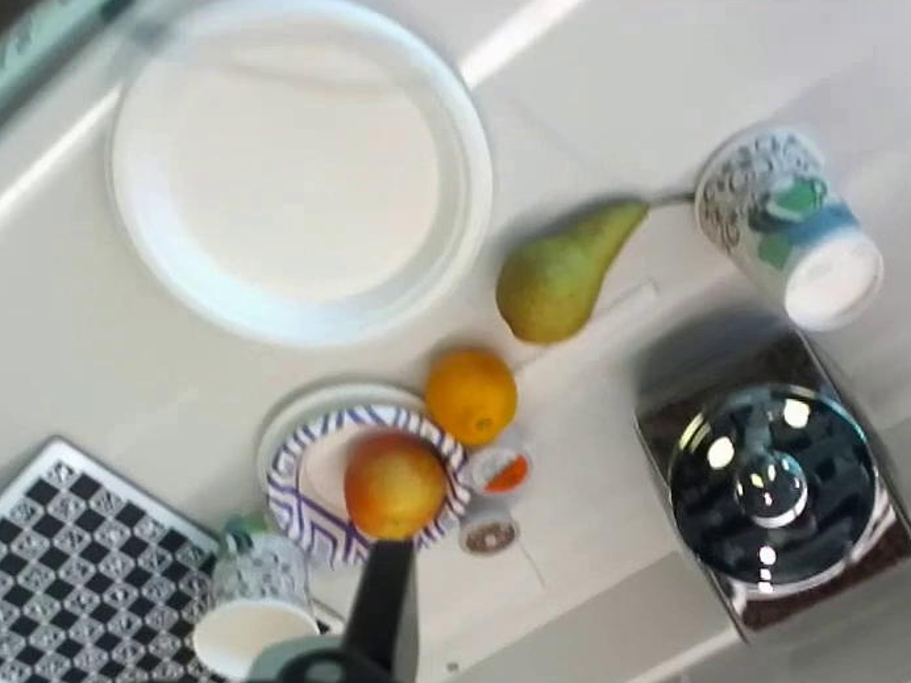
<question>Someone sees this photo directly on a screen. Which half, right or left, should they look at to find the part of the white plate @ 303,167?
[1] right
[2] left</question>
<answer>[2] left</answer>
<question>In the camera view, does sliding the pear away from the paper cup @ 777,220 mean moving it left or right?
[1] left
[2] right</question>
<answer>[1] left</answer>
